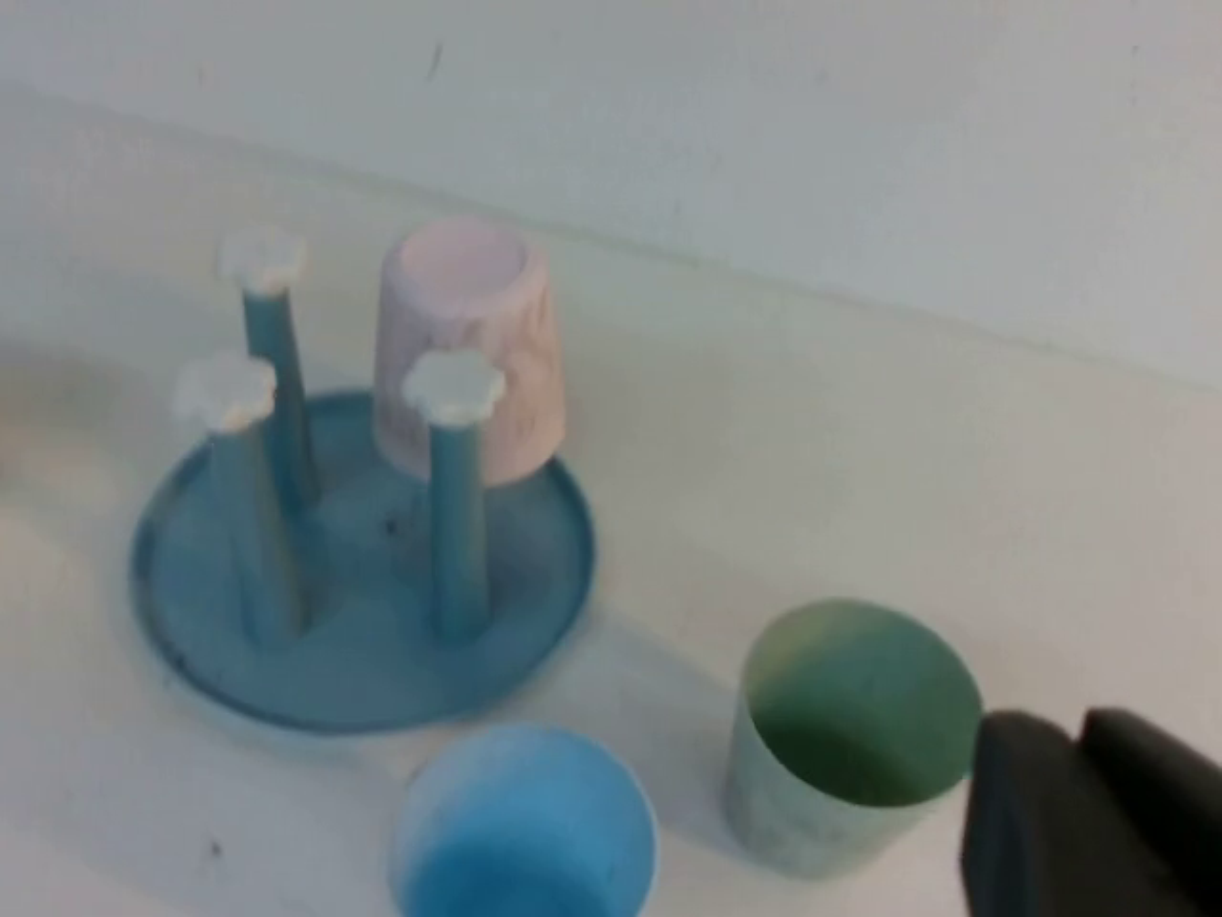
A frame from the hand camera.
I'd like the distance from the camera to the pale pink cup.
a: 39 centimeters b: 18 centimeters c: 83 centimeters d: 8 centimeters
a
I'd like the distance from the camera to the white flower cap seen at (451, 386).
a: 18 centimeters b: 72 centimeters c: 36 centimeters
c
Tell me how wide the white flower cap seen at (451, 386) is.
a: 2 centimeters b: 3 centimeters
b
